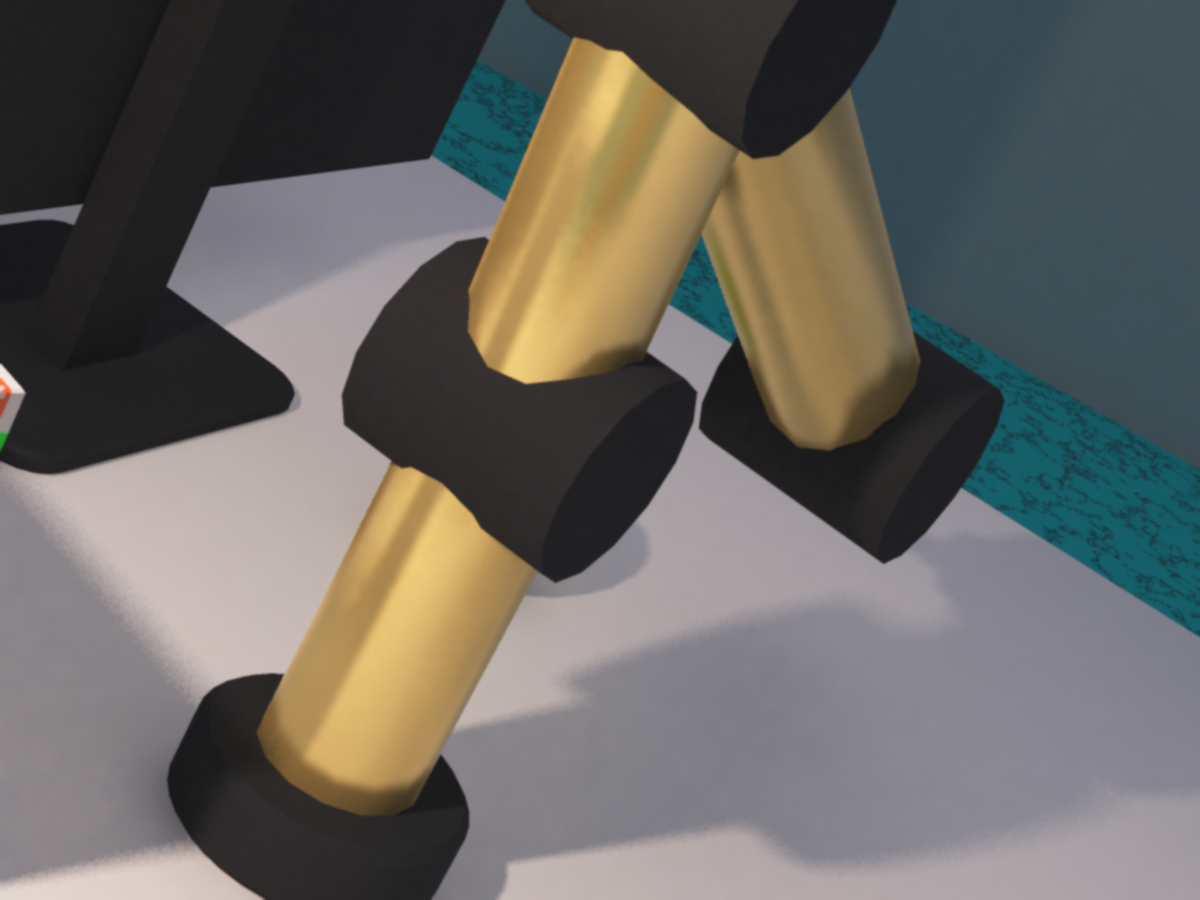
Along the camera's viewing axis, point [1119, 408] is 4.26 meters out.
Point [194, 365] and point [330, 434] sit about 0.08 meters from each other.
The estimated depth of point [330, 434] from the camera is 1.32 meters.
Judging by eye, point [693, 242] is 0.89 meters from the camera.
From the viewpoint of this photo, point [430, 560] is 0.93 meters away.
